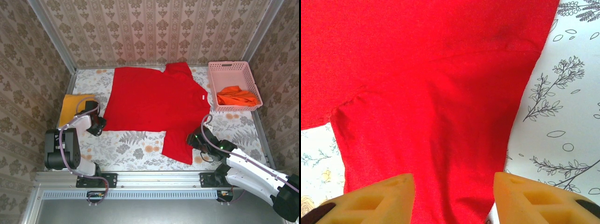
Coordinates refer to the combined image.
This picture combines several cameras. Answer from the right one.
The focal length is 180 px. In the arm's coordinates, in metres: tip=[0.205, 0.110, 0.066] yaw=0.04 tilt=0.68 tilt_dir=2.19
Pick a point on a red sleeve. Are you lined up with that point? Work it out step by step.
Red sleeve: pixel (436, 131)
Spot straight below the gripper: (481, 164)
Gap right in the image ≈ -0.038 m
Gap up in the image ≈ 0.027 m
Image right, in the arm's axes = (cos(yaw), sin(yaw)) = (cos(0.04), sin(0.04)) = (0.999, 0.040)
Image up, in the arm's axes = (-sin(yaw), cos(yaw)) = (-0.040, 0.999)
Move = gap right × image right + gap up × image up = -0.038 × (0.999, 0.040) + 0.027 × (-0.040, 0.999) = (-0.039, 0.025) m
New position = tip + move = (0.205, 0.110) + (-0.039, 0.025) = (0.166, 0.135) m
Distance to move = √((-0.039)² + 0.025²) = 0.046 m
Lined up (within 0.02 m)? 0.046 ≥ 0.02, so no
